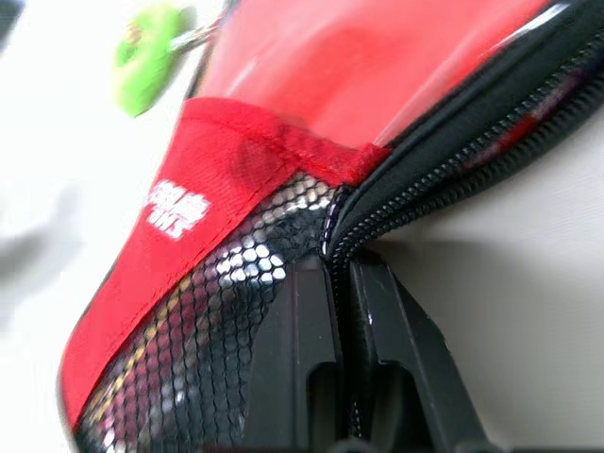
farthest of the spot at (x=192, y=310) and the spot at (x=576, y=131): The spot at (x=192, y=310).
camera range to the spot at (x=532, y=378): 8 centimetres.
dist the spot at (x=532, y=378) to the spot at (x=192, y=310): 9 centimetres.
straight-line distance the spot at (x=136, y=303) to the spot at (x=186, y=285): 2 centimetres.
the spot at (x=136, y=303) or the spot at (x=548, y=220) farther away: The spot at (x=136, y=303).
